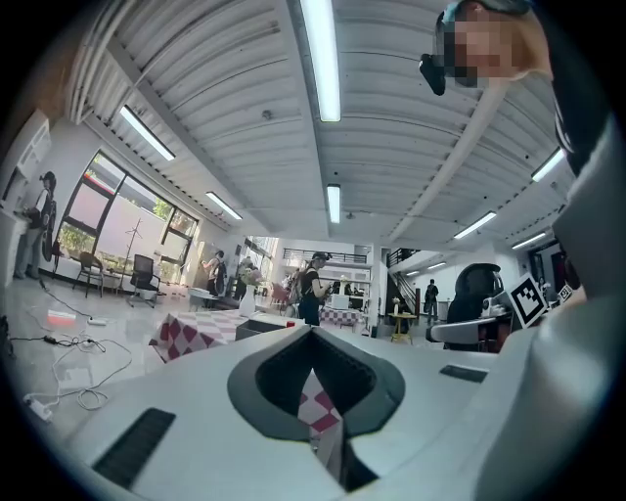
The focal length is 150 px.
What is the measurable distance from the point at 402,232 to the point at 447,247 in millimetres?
1927

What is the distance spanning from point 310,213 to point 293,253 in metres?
2.081

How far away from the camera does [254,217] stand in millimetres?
3884

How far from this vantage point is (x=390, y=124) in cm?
136.2

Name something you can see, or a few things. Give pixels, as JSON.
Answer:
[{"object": "box", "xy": [257, 329]}]

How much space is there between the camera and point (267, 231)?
179.30 inches

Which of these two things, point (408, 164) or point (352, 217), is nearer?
point (408, 164)

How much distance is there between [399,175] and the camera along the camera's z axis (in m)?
2.117

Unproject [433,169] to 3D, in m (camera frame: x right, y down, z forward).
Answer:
(1.894, -1.265, 1.794)

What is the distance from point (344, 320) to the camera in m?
2.239

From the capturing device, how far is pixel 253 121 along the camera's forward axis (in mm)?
1526

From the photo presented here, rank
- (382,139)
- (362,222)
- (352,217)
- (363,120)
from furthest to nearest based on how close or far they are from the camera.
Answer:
(362,222) > (352,217) > (382,139) > (363,120)

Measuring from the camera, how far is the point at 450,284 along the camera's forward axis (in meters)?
4.162

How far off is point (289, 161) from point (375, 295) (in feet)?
12.450

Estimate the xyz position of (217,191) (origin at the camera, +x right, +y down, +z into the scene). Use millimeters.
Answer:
(-2410, -1459, 3180)

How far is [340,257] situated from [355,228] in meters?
1.444

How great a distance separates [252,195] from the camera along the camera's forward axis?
3.248m
